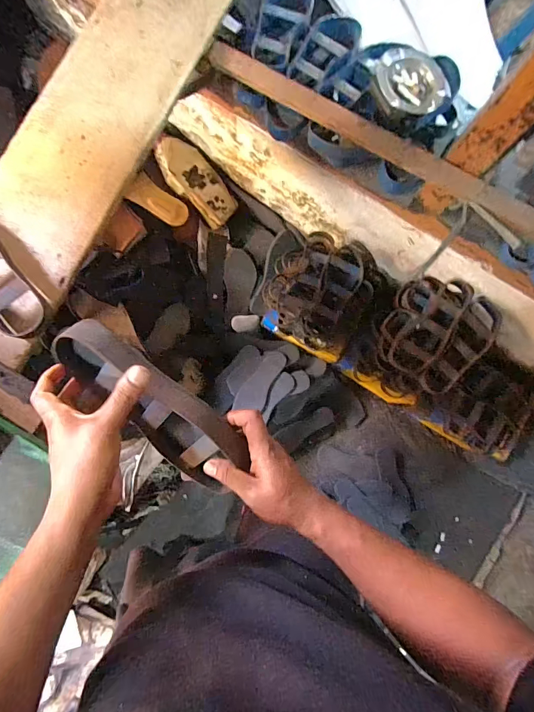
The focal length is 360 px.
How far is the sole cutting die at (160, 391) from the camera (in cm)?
41.7
